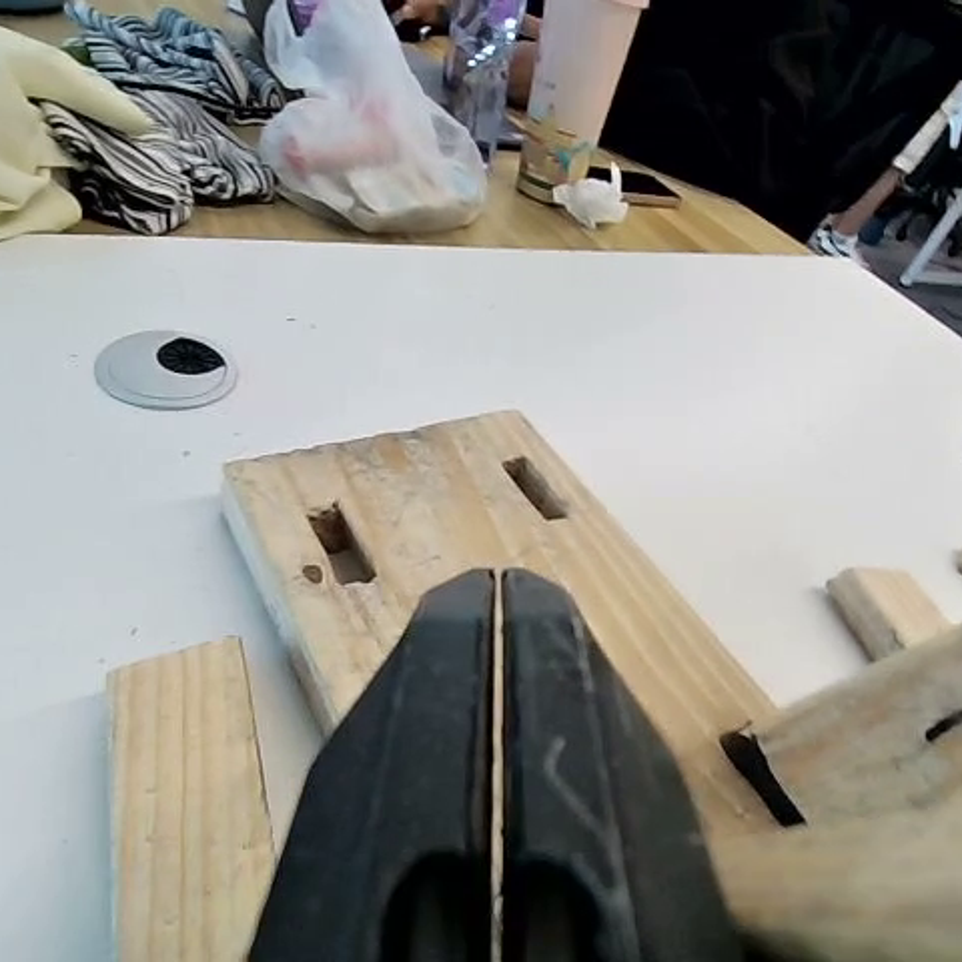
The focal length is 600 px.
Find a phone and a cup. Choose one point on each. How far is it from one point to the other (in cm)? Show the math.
Phone: at (644, 189), depth ≈ 67.2 cm
Cup: at (586, 35), depth ≈ 51.7 cm
Difference in the image plane ≈ 10.2 cm
Depth difference = 67.2 − 51.7 = 15.5 cm
Straight-line distance = √(difference in the image plane² + depth difference²) = √(10.2² + 15.5²) = 18.6 cm
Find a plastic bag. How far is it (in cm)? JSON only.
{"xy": [367, 151], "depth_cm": 44.6}
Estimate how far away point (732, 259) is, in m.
0.564
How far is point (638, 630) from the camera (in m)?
0.198
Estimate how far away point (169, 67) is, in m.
0.490
